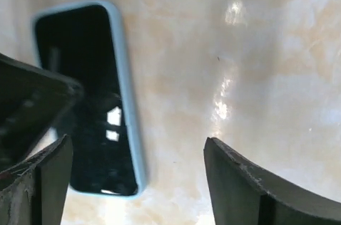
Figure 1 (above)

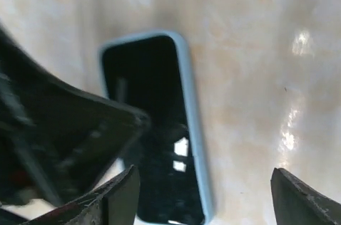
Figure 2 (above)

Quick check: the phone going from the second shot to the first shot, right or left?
left

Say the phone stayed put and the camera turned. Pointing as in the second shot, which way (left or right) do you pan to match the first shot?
right

